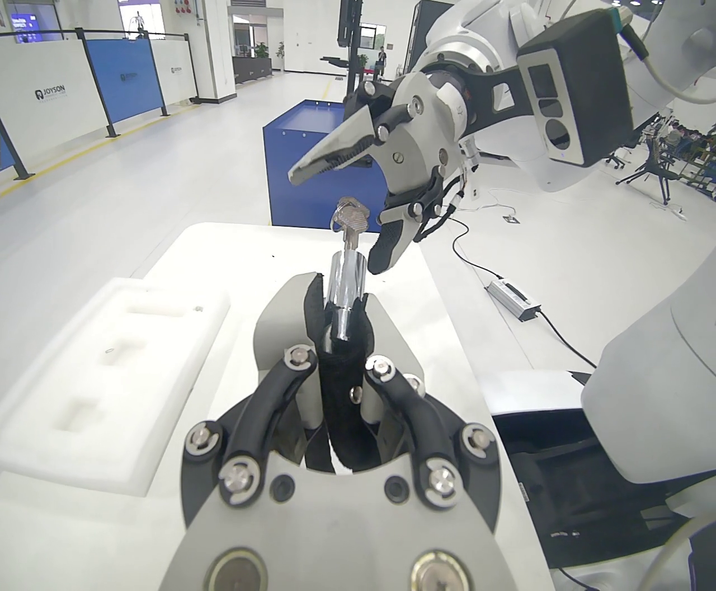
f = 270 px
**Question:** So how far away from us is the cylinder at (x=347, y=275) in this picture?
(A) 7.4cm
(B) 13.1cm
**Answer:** B

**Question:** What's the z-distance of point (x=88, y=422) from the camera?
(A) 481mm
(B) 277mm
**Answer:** B

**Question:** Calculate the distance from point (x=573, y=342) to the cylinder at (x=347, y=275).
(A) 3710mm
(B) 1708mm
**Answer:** B

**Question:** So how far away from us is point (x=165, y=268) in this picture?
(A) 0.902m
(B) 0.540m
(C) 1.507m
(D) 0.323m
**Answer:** B

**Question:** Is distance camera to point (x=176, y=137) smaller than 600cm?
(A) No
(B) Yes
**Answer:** B

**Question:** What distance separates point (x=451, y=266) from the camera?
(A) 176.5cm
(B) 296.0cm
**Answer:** A

